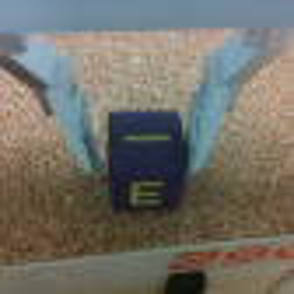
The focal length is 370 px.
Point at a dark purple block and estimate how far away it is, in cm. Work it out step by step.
Position in the image: (148, 152)
Endpoints: (147, 113), (147, 208)
Size in the image = 208 − 113 = 95 px
Actual size ≈ 4.9 cm
Distance = focal length × actual size / size in the image = 370 × 4.9 / 95 = 19.1 cm
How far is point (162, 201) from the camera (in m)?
0.190
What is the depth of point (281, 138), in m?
0.215
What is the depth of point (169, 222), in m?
0.180
